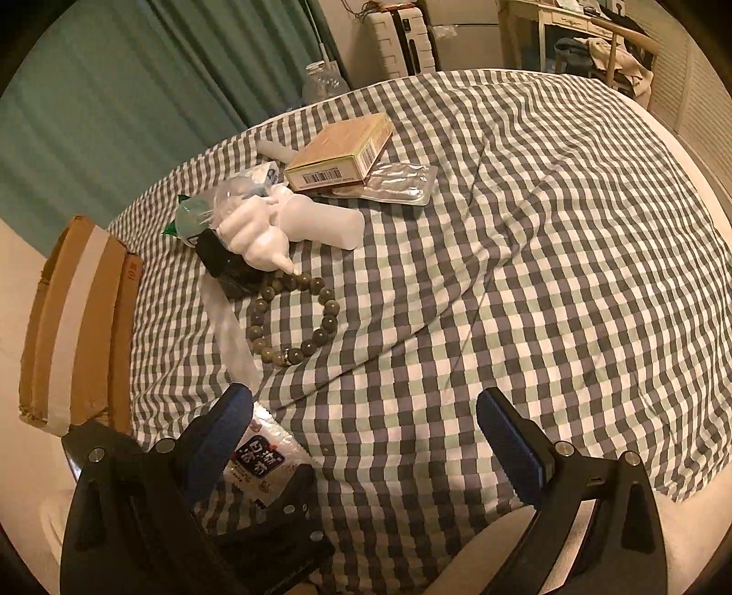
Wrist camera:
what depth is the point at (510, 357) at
0.164 meters
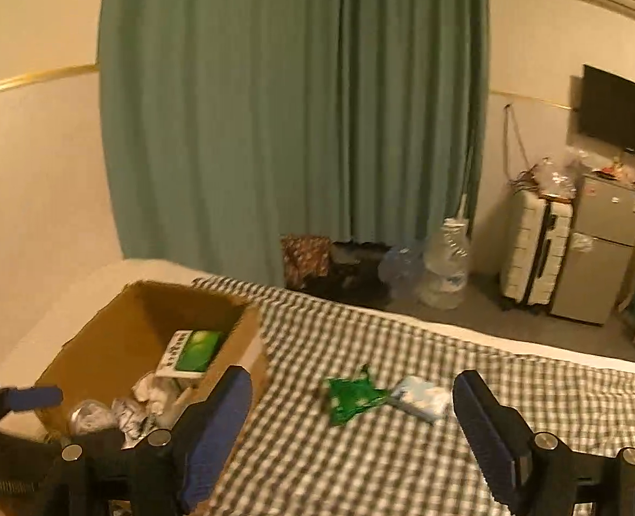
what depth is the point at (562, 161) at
1.436 meters
